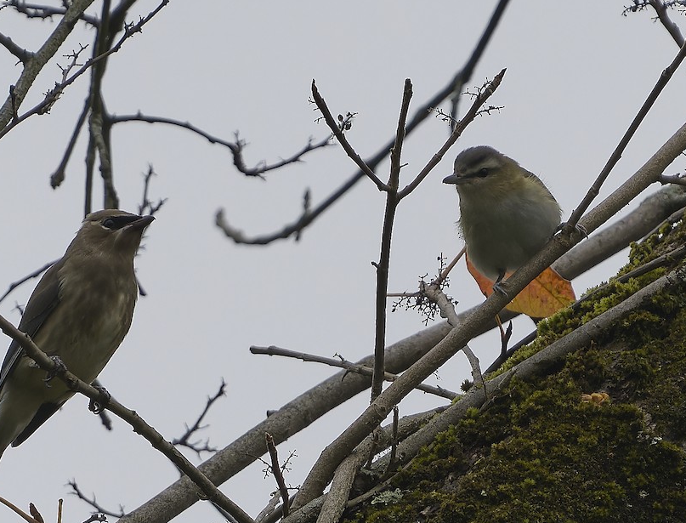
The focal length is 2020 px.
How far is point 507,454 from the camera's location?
18.9 ft

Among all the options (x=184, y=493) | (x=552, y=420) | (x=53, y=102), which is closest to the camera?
(x=552, y=420)

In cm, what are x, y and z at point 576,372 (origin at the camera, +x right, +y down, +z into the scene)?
(71, 34, 617)

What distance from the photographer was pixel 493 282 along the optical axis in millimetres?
9968

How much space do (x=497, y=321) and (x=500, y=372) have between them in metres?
0.88

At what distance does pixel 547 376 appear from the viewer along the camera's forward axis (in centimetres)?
633

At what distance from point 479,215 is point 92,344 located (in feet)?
10.9

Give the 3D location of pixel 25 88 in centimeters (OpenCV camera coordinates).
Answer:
(-132, -72, 841)

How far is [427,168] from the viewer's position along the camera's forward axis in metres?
5.18

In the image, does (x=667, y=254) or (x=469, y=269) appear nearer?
(x=667, y=254)

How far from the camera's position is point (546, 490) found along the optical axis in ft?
17.8

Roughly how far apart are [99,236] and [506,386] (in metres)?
6.61

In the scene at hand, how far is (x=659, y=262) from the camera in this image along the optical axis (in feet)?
21.9

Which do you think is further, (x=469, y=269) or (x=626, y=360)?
(x=469, y=269)

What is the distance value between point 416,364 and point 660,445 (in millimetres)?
1192

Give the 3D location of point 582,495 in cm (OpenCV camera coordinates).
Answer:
(64, 62, 537)

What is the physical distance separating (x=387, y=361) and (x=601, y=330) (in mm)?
4116

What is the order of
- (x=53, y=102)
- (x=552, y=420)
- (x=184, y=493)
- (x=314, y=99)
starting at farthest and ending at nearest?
(x=184, y=493), (x=53, y=102), (x=552, y=420), (x=314, y=99)

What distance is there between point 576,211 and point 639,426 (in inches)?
44.7

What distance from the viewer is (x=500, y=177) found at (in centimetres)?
982

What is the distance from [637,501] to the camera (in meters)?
5.30

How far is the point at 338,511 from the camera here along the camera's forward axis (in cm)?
596
